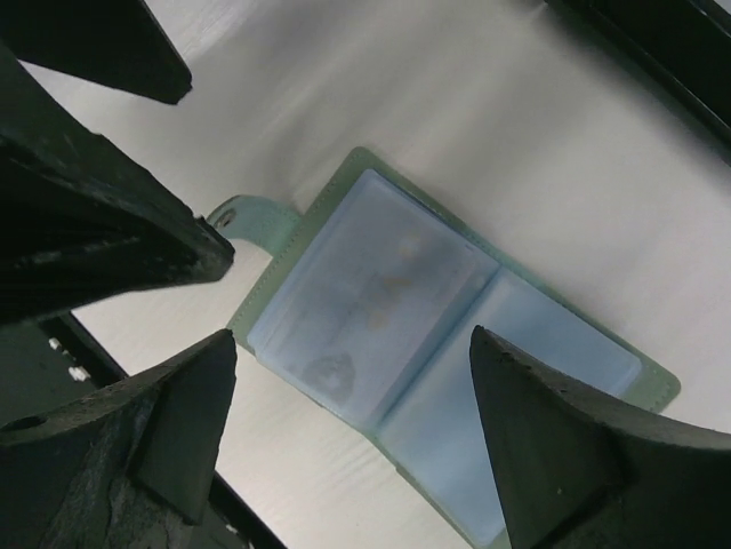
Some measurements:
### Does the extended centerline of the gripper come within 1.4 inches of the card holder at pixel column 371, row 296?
Yep

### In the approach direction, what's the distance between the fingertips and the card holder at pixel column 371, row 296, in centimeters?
~3.6 centimeters

